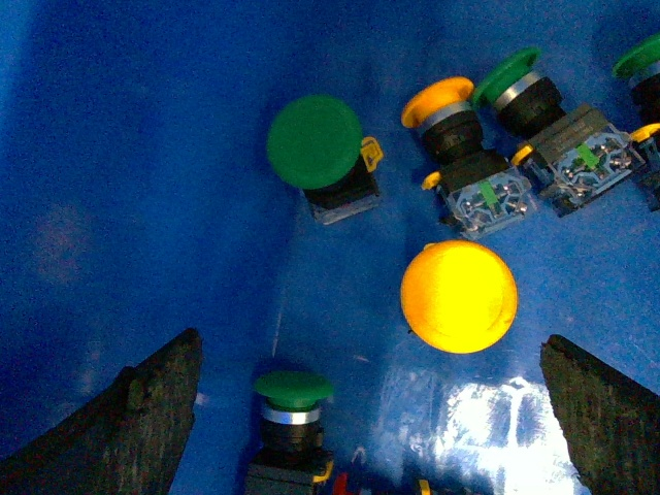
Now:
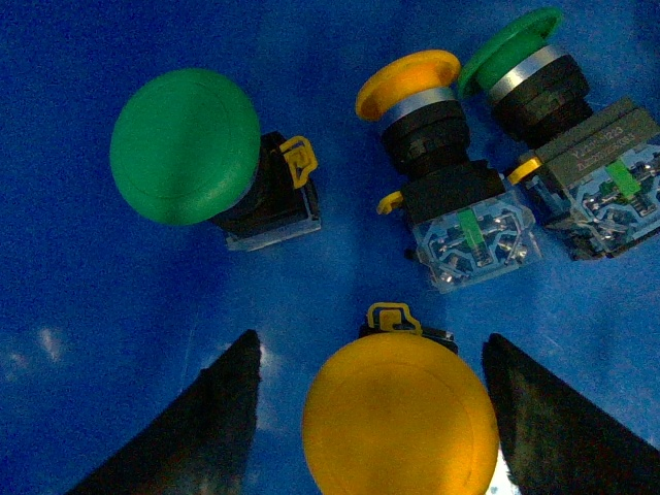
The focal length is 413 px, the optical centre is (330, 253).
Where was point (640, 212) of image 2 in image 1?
[600, 177]
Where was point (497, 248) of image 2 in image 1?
[507, 205]
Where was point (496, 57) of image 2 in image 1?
[498, 80]
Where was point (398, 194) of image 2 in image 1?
[437, 173]
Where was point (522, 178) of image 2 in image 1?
[520, 160]
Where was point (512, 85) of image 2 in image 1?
[509, 98]
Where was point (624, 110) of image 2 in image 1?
[585, 111]
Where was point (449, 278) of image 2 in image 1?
[475, 228]
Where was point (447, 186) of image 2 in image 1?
[470, 166]
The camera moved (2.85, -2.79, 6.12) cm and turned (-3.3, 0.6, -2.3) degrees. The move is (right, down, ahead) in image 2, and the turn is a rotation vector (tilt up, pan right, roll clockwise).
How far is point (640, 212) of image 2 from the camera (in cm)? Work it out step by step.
Same point in image 1: (600, 177)
Lens distortion: small
Corrected for the turn = (600, 177) rotated by (3.3, -0.6, 2.3) degrees = (600, 164)
Disparity in y = 164 − 212 = -48 px
Pixels from centre = 164 − 253 = -89 px
Depth = (focal length × move down − pixels from centre × move ahead) / disparity = (413 × (-2.79) − (-89) × 6.12) / (-48) = (-1152.27 − (-544.68)) / (-48) = -607.59 / (-48) = 12.7 cm
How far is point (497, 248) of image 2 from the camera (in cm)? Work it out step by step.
Same point in image 1: (507, 205)
Lens distortion: small
Corrected for the turn = (507, 205) rotated by (3.3, -0.6, 2.3) degrees = (506, 188)
Disparity in y = 188 − 248 = -60 px
Pixels from centre = 188 − 253 = -65 px
Depth = (focal length × move down − pixels from centre × move ahead) / disparity = (413 × (-2.79) − (-65) × 6.12) / (-60) = (-1152.27 − (-397.8)) / (-60) = -754.47 / (-60) = 12.6 cm
